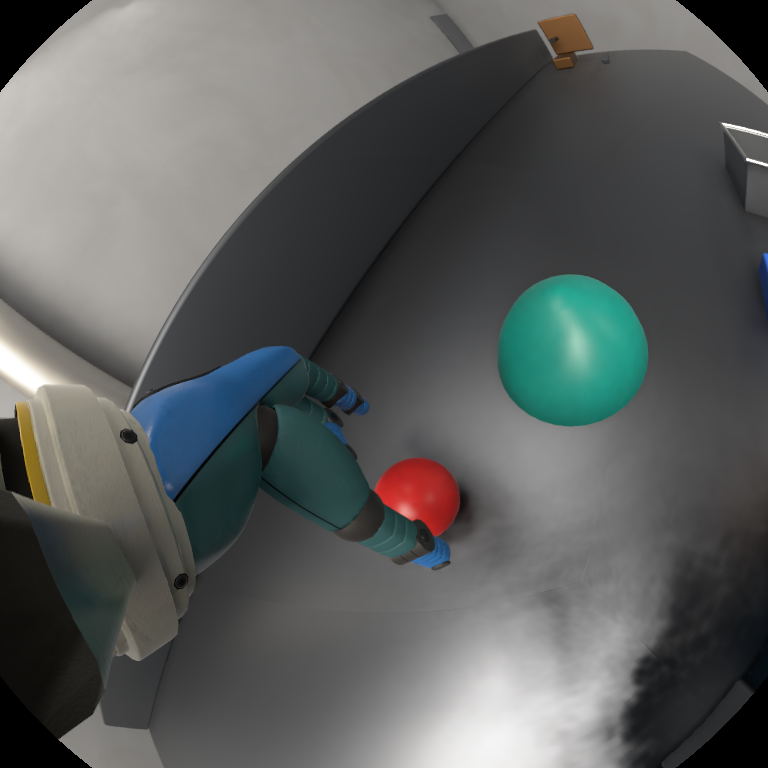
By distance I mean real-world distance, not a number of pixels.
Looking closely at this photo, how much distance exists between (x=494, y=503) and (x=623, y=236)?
258 mm

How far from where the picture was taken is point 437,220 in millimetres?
375

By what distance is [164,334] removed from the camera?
0.872 feet

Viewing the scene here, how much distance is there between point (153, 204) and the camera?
53.7cm

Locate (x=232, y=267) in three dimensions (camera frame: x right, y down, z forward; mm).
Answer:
(-181, -139, 295)

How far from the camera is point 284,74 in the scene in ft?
1.88

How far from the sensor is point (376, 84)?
2.552ft

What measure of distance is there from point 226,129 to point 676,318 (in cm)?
112.8

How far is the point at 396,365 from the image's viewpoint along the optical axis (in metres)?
0.29

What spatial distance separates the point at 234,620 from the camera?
0.26 m

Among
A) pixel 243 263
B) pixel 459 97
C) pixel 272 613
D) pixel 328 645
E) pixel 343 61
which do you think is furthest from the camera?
pixel 343 61

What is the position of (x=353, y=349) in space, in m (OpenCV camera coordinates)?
(-0.037, -0.042, 0.348)

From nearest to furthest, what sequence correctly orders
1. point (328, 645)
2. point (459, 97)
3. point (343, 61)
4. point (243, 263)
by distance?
point (328, 645)
point (243, 263)
point (459, 97)
point (343, 61)

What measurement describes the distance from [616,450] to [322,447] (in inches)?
6.56

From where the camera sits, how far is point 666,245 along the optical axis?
14.4 cm

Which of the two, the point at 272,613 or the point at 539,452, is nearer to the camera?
the point at 539,452

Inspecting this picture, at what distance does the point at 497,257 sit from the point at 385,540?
0.28 meters

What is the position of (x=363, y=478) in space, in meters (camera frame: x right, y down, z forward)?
(-0.007, 0.033, 0.097)

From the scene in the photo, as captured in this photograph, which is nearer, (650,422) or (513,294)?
(650,422)

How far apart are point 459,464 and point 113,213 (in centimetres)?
102.1

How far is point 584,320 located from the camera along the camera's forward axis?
13.3 cm

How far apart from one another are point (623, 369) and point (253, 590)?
0.42 metres
